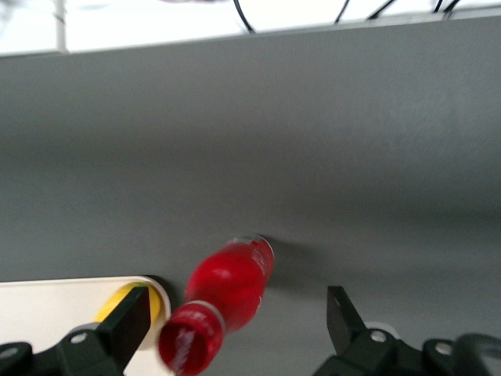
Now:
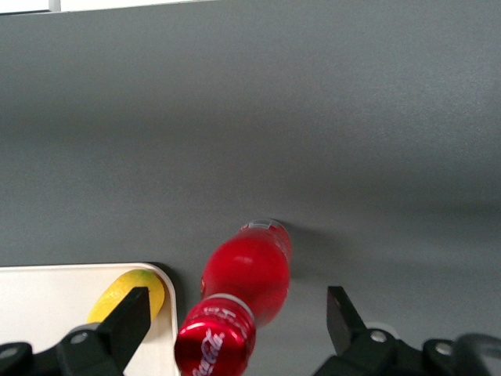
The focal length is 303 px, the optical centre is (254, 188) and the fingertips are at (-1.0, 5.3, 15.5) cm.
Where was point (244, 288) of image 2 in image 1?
[217, 296]
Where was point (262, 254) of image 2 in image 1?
[238, 266]
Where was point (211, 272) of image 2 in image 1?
[193, 283]
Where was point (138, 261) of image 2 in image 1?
[135, 274]
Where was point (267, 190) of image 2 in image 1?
[252, 208]
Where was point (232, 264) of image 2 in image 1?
[210, 275]
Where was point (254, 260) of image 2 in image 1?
[230, 271]
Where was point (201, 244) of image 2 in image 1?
[193, 258]
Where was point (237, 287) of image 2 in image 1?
[211, 295]
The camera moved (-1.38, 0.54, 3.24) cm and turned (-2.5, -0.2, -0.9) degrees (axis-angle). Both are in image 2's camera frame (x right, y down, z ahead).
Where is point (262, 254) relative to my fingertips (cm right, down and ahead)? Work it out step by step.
Match in image 1: (238, 266)
Lens distortion: small
Corrected for the turn = (238, 266) rotated by (2.5, 0.2, 0.9) degrees = (238, 252)
Shift in x = 238 - 262 = -24 px
Pixels from centre = 238 - 254 = -16 px
Depth = (focal length × move right - pixels from centre × move ahead) / shift = (303 × (-1.38) - (-16) × 3.24) / (-24) = (-418.14 - (-51.84)) / (-24) = -366.3 / (-24) = 15.3 cm
Right of the camera = (x - centre x) × depth / focal length = (262 - 254) × 15.3 / 303 = 0.4 cm
Down from the camera = (y - centre y) × depth / focal length = (254 - 188) × 15.3 / 303 = 3.3 cm
From the fingertips = (right, down, depth) - fingertips = (0.4, 3.3, 15.3) - (-1.0, 5.3, 15.5) = (1.4, -2.0, -0.2) cm
Is that point where the fingertips would close? no
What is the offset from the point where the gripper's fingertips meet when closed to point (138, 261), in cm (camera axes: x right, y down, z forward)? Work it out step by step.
Match in image 1: (135, 274)
Lens distortion: small
Corrected for the turn = (135, 274) rotated by (2.5, 0.2, 0.9) degrees = (136, 258)
Shift in y = 258 - 261 = -3 px, too small to triangulate
Depth by eye ≈ 29.7 cm
Right of the camera = (x - centre x) × depth / focal length = (138 - 254) × 29.7 / 303 = -11.4 cm
Down from the camera = (y - centre y) × depth / focal length = (261 - 188) × 29.7 / 303 = 7.2 cm
From the fingertips = (right, down, depth) - fingertips = (-11.4, 7.2, 29.7) - (-1.0, 5.3, 15.5) = (-10.4, 1.9, 14.2) cm
Is that point where the fingertips would close? no
